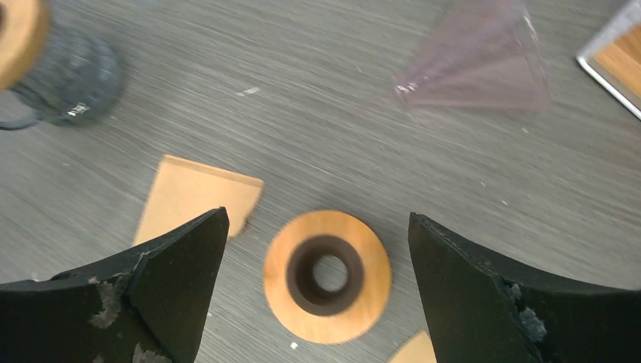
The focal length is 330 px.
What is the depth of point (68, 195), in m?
0.347
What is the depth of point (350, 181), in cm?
29.0
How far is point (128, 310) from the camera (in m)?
0.075
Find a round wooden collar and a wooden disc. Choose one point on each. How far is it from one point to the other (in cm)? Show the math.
Round wooden collar: pixel (25, 35), depth ≈ 26.1 cm
Wooden disc: pixel (335, 328), depth ≈ 24.1 cm
Difference across the image ≈ 33.6 cm
Depth difference = 26.1 − 24.1 = 2.0 cm
Straight-line distance = √(difference across the image² + depth difference²) = √(33.6² + 2.0²) = 33.7 cm
